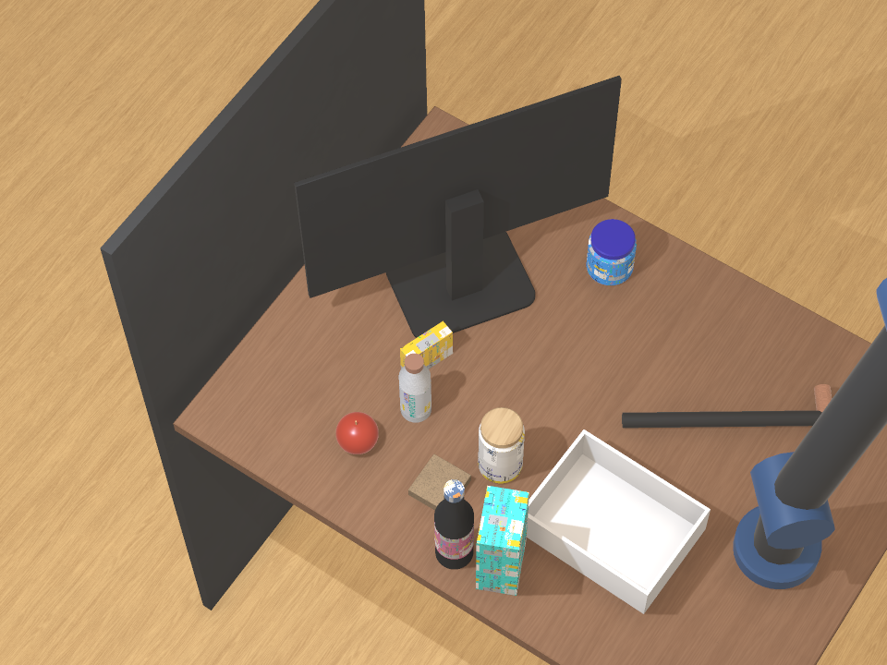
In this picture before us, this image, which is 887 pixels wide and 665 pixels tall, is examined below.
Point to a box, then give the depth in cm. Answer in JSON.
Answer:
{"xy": [431, 345], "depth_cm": 331.5}

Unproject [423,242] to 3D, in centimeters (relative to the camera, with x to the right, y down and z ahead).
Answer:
(-3.2, -14.4, 328.9)

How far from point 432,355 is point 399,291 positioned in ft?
0.499

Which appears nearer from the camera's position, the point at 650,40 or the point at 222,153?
the point at 222,153

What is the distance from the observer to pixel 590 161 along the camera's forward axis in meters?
3.277

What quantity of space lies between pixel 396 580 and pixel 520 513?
107.1cm

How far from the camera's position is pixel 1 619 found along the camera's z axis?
4.044 metres

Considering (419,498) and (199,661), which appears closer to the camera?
(419,498)

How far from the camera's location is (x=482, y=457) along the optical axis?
3.219 metres

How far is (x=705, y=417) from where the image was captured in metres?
3.299

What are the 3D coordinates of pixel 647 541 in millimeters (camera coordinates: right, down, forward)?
(319, 328, 3217)

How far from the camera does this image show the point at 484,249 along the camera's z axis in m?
3.477

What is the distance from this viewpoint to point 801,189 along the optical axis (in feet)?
14.862

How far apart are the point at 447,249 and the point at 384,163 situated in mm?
301

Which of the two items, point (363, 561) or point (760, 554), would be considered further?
point (363, 561)

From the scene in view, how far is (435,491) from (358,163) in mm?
554

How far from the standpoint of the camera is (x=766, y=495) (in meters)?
3.026

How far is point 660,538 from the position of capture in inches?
126.75
